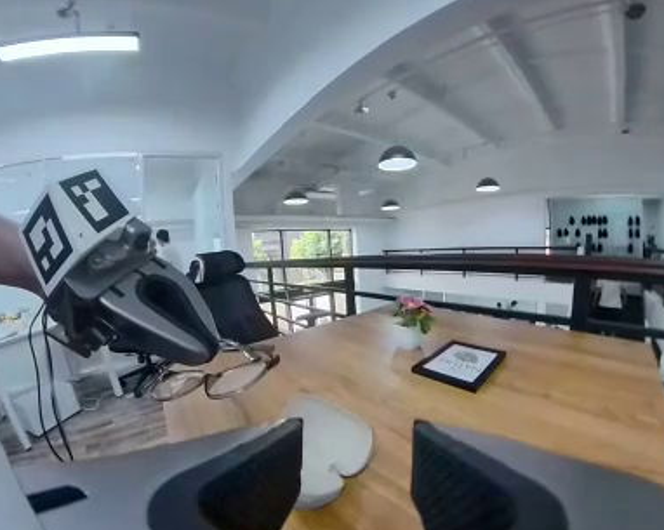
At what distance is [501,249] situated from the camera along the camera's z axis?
16.980 ft

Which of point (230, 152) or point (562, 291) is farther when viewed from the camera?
point (562, 291)

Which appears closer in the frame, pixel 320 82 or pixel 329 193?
pixel 320 82

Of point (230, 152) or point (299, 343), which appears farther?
point (230, 152)

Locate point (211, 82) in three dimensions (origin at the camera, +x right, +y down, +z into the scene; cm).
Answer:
(-154.1, -232.5, 291.9)

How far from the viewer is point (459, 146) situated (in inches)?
201.64

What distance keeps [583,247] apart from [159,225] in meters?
7.598

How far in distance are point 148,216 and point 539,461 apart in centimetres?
381.4

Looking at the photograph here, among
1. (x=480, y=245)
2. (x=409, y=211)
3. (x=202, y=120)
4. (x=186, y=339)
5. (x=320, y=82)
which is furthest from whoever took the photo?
(x=409, y=211)

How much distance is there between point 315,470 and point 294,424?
0.809ft

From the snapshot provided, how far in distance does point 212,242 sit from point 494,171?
5.629m

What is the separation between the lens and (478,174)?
5.310m

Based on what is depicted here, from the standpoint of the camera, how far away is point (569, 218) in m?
4.407

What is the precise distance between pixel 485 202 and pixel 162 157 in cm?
599.3

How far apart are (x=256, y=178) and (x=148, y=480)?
5.882 meters

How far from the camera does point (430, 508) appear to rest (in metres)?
0.074

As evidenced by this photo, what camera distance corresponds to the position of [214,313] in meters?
1.378

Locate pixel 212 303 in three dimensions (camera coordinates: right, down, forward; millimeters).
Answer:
(-669, 203, 1408)

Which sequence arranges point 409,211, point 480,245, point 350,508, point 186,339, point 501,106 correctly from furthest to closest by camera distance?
point 409,211, point 480,245, point 501,106, point 350,508, point 186,339

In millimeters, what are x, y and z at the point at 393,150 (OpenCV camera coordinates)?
(748, -1449, 3146)

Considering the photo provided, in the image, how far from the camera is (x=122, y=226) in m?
0.199

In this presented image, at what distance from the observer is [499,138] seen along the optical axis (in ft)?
15.136

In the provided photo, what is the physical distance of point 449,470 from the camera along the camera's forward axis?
0.068 m
